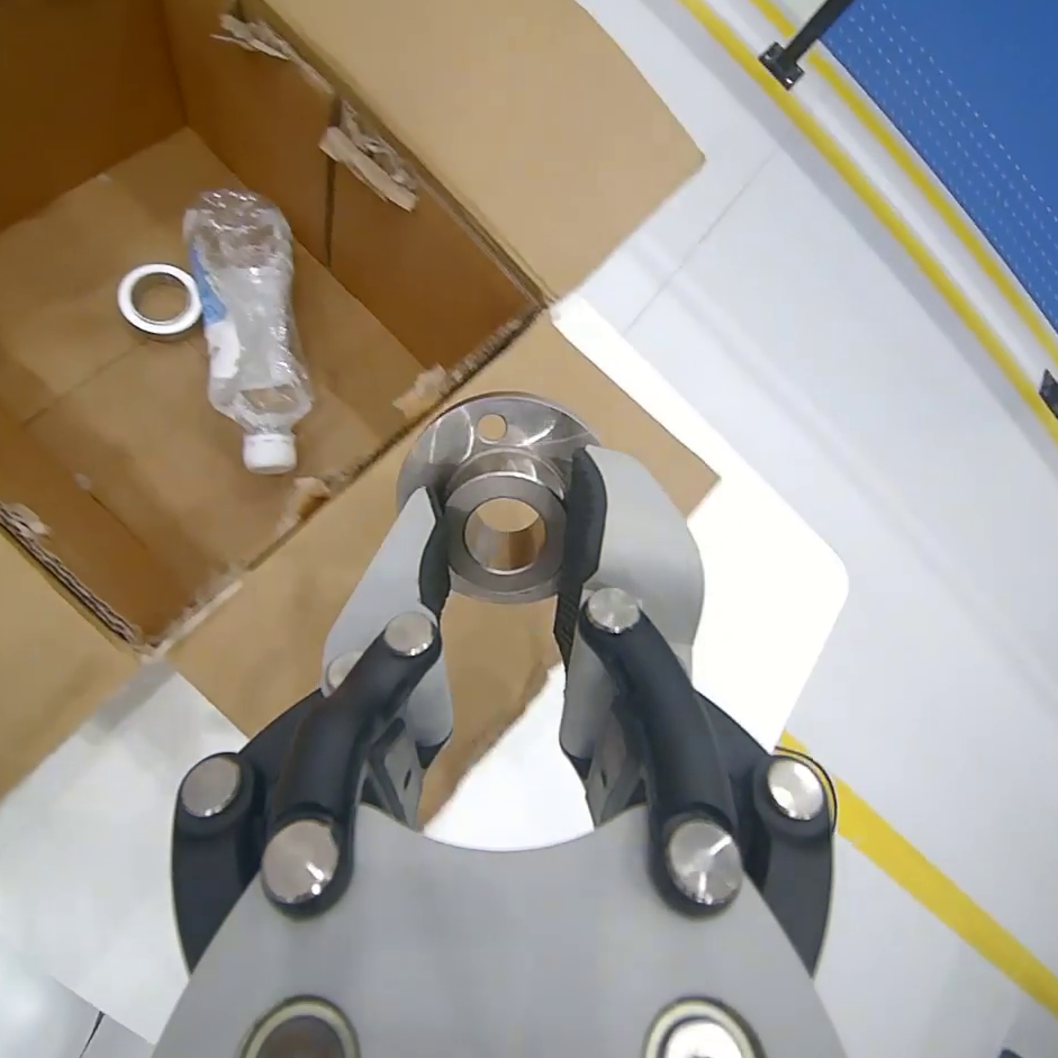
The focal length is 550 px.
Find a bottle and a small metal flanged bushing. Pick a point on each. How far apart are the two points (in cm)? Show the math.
Bottle: at (235, 233), depth ≈ 33.5 cm
Small metal flanged bushing: at (495, 455), depth ≈ 12.9 cm
Gap in the image plane ≈ 22.7 cm
Depth gap = 33.5 − 12.9 = 20.6 cm
Total distance = √(gap in the image plane² + depth gap²) = √(22.7² + 20.6²) = 30.7 cm
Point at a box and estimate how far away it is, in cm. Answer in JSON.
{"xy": [51, 60], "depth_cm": 27.7}
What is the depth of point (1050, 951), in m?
1.331
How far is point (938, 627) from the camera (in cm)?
142.6
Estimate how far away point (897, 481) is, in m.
1.499
